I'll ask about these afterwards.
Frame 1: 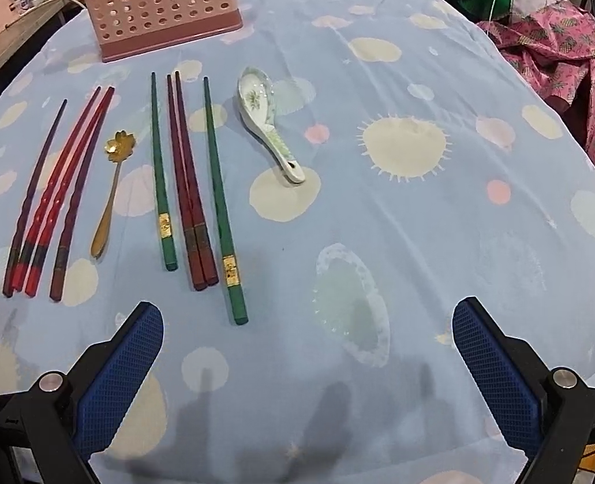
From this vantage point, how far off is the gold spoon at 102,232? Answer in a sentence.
It's about 21.9 centimeters away.

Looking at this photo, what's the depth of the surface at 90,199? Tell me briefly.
24.0 centimeters from the camera.

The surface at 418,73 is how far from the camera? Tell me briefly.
29.0 centimeters, roughly.

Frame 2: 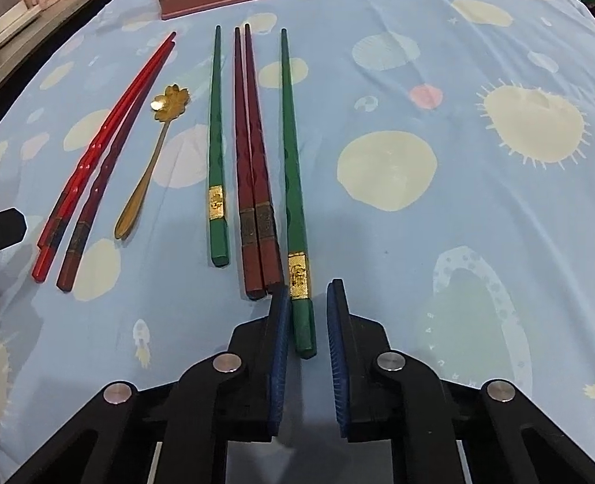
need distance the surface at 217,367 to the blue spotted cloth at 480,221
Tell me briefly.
About 11.6 centimeters apart.

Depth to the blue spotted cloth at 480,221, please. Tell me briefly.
Approximately 13.5 centimeters.

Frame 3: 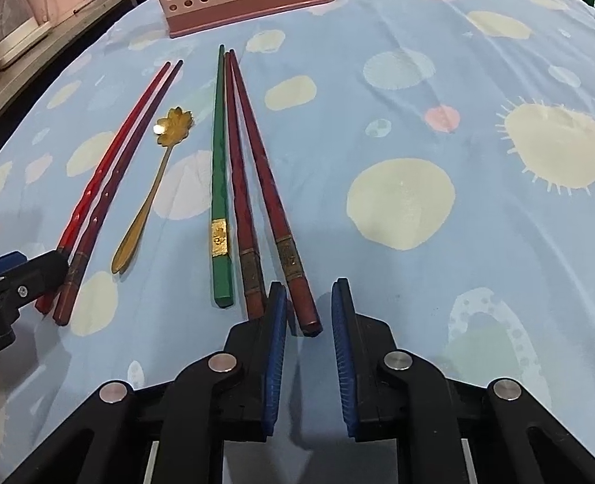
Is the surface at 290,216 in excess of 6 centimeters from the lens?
Yes

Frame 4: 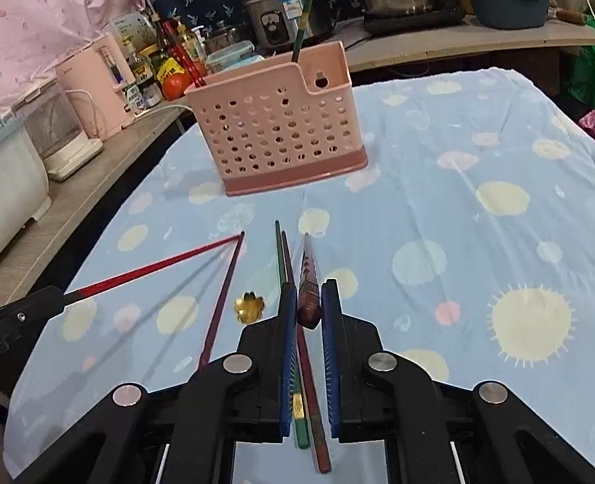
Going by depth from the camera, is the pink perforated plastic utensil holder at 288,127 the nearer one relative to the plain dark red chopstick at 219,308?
No

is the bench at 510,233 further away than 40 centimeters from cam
No

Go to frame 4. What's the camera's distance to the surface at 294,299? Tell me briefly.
Roughly 11.5 centimeters.

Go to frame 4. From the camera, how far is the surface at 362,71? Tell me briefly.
Approximately 69.3 centimeters.

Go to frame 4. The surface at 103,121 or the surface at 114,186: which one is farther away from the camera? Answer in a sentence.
The surface at 103,121 lies farther out.

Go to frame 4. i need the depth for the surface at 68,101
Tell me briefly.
About 69.8 centimeters from the camera.

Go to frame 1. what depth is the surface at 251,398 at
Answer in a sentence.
I'd say 16.2 centimeters.

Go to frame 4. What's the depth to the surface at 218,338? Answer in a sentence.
It's roughly 29.2 centimeters from the lens.

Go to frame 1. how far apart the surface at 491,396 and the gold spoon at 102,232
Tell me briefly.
Around 23.6 centimeters.

